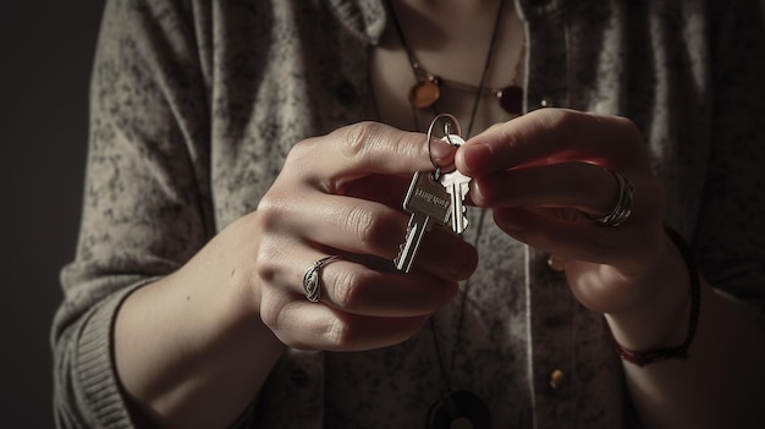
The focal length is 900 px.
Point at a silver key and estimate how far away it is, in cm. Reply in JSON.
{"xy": [422, 215], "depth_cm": 30.9}
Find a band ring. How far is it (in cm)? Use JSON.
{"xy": [620, 203], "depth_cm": 32.3}
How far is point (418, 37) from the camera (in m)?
0.455
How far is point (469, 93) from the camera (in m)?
0.450
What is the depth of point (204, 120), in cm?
45.4
